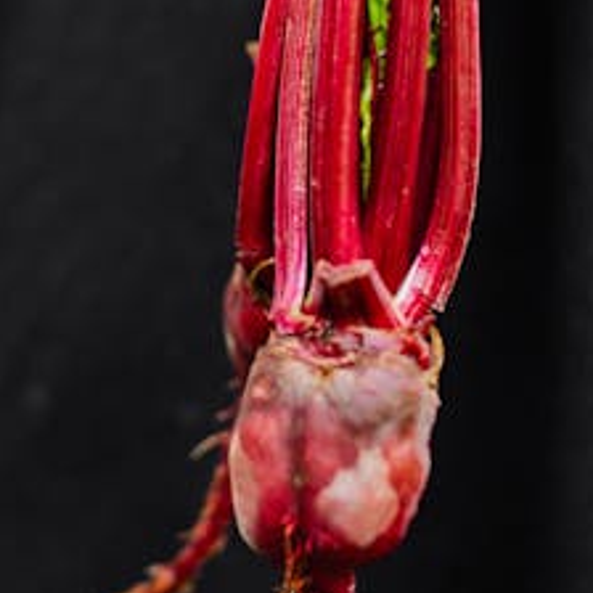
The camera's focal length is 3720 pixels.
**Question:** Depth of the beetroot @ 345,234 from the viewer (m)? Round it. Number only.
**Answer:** 0.72

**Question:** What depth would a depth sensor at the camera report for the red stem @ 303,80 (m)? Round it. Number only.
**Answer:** 0.72

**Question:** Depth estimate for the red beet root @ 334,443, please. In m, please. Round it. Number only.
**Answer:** 0.71

